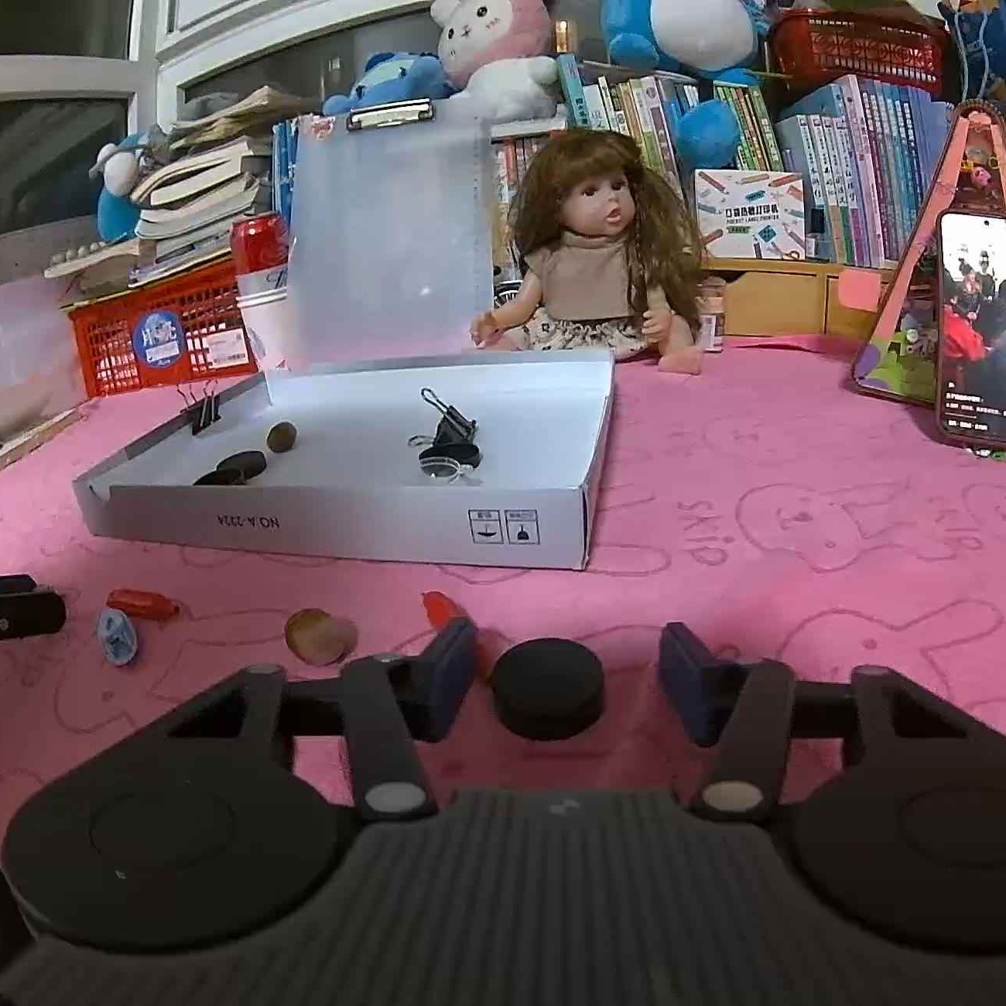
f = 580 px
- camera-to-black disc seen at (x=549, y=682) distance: 16.0 centimeters
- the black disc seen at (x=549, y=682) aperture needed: 3.2 centimeters
